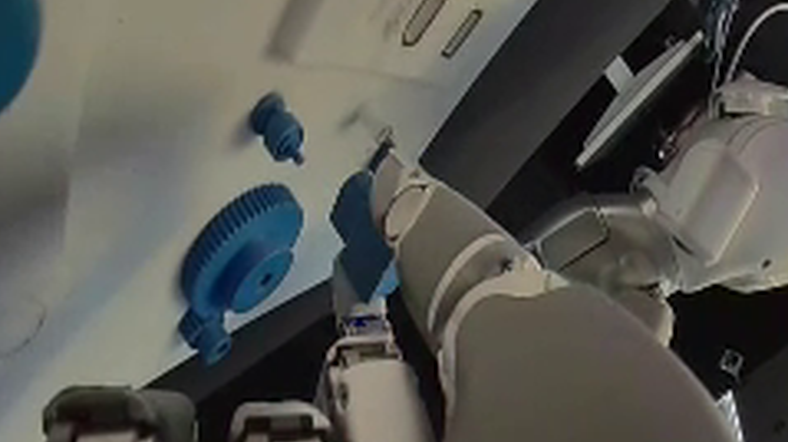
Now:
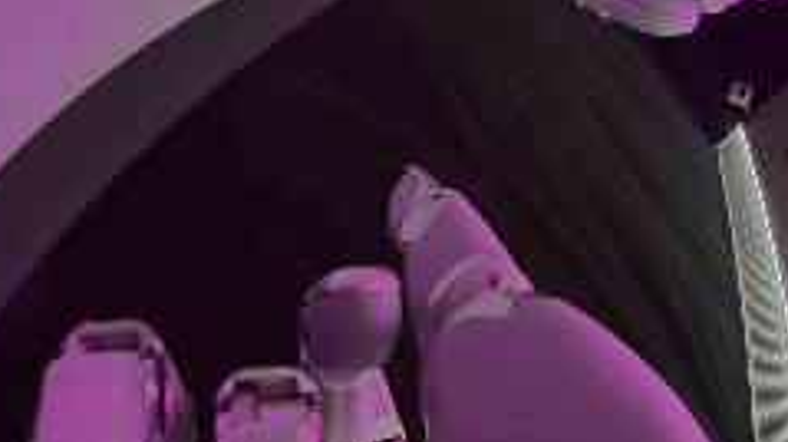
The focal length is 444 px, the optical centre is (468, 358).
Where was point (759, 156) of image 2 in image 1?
[749, 427]
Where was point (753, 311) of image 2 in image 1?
out of view
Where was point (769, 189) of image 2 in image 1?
out of view
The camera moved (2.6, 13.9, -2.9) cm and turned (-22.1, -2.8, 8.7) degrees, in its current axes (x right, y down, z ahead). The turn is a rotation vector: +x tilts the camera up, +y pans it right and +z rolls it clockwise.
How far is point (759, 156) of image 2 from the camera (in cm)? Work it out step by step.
Match in image 1: (749, 427)
Lens distortion: too large to triangulate
Depth ~ 215.8 cm
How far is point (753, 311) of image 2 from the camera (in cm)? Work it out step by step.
Match in image 1: out of view, so can't triangulate
Depth ~ 170.7 cm
